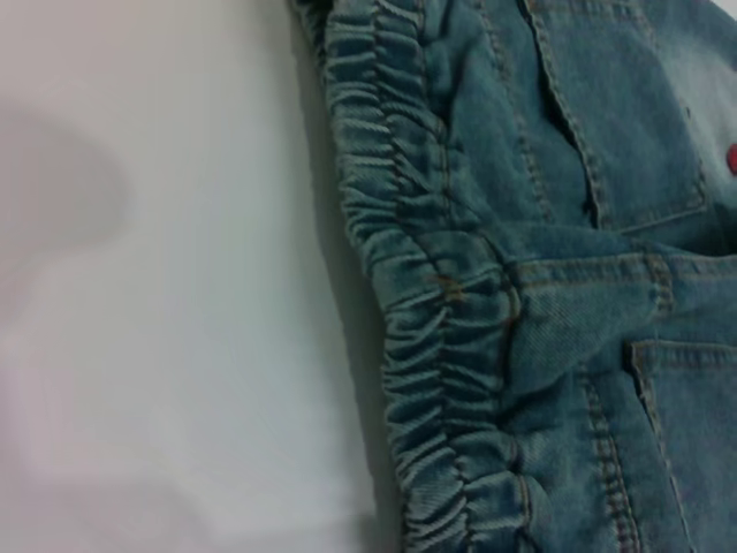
gathered waist in view: Yes
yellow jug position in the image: Yellow jug not found
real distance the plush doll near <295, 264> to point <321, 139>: Not visible
